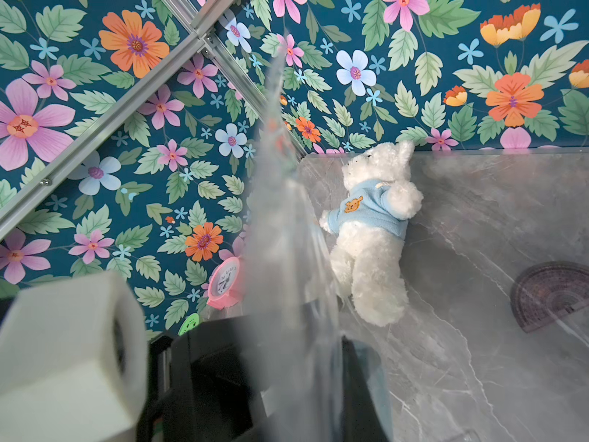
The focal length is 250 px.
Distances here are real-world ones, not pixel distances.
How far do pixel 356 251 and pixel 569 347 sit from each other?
246 millimetres

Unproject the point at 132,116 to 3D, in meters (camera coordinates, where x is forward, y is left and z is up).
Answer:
(0.601, 0.354, 0.217)

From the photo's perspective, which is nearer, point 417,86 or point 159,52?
point 417,86

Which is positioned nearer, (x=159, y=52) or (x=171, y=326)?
(x=159, y=52)

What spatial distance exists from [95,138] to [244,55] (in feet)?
1.178

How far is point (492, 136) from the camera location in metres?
0.376

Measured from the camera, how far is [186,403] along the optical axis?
0.118m

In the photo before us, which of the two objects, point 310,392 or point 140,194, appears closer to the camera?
point 310,392

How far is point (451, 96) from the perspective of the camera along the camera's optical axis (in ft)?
1.215

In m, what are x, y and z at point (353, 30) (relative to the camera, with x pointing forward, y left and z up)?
(0.394, -0.100, 0.295)

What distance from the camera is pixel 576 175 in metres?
0.283

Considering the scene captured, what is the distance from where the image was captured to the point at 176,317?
0.734m

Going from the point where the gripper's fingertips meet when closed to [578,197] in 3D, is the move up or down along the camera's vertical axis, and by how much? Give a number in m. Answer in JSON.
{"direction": "up", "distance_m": 0.075}

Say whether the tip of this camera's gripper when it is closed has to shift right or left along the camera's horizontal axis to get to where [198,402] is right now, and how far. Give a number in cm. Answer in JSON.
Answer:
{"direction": "left", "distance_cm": 5.6}

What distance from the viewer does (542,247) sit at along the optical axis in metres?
0.271

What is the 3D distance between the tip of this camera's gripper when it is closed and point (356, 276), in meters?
0.244

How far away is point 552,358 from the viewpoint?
0.222 meters

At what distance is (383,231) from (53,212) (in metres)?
0.645

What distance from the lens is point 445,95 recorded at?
1.236 ft

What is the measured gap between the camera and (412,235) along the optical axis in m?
0.400

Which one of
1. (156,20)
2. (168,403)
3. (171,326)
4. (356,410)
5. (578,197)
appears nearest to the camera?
(356,410)

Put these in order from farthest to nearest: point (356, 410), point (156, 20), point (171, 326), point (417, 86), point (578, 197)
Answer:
point (171, 326), point (156, 20), point (417, 86), point (578, 197), point (356, 410)

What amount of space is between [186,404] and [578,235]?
41.4 cm

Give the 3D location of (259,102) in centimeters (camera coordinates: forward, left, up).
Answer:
(74.0, 9.5, 32.4)

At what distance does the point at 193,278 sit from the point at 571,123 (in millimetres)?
844

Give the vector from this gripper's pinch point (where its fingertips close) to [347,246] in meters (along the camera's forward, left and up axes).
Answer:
(0.284, -0.072, 0.012)

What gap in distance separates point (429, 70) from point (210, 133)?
550 mm
